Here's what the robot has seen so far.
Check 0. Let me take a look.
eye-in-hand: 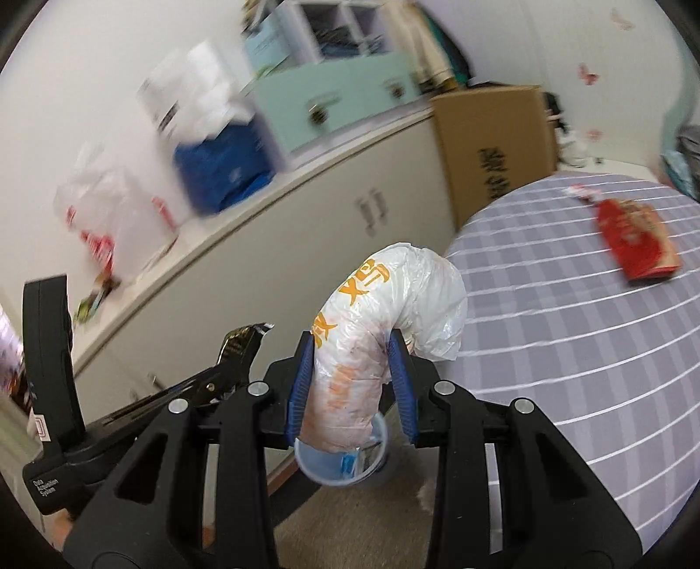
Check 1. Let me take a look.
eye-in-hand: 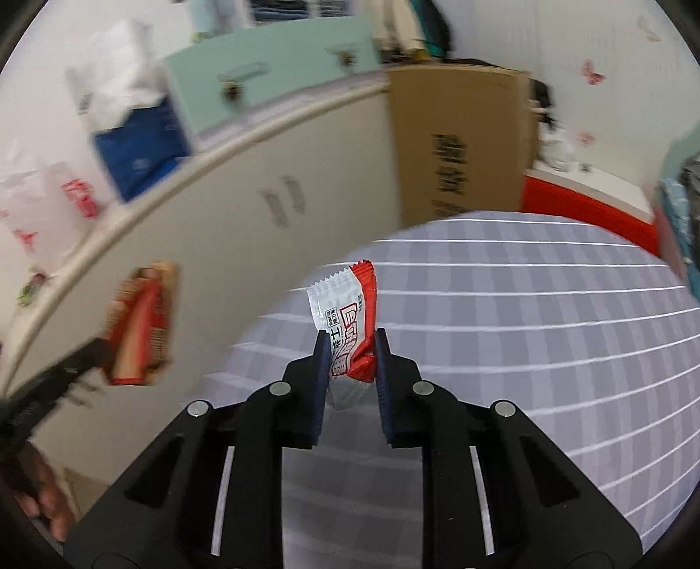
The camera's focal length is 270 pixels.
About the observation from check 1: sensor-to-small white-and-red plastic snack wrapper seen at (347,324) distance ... 13 centimeters
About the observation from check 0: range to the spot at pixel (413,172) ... 92 centimeters
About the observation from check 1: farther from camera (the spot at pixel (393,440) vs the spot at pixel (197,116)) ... the spot at pixel (197,116)
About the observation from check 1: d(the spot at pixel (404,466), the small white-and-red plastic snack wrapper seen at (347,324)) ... 10 centimeters
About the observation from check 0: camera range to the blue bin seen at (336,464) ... 68 centimeters
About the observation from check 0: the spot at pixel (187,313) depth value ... 48 centimeters
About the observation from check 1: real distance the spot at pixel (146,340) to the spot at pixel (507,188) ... 92 centimeters
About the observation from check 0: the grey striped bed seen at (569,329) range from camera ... 16 centimeters
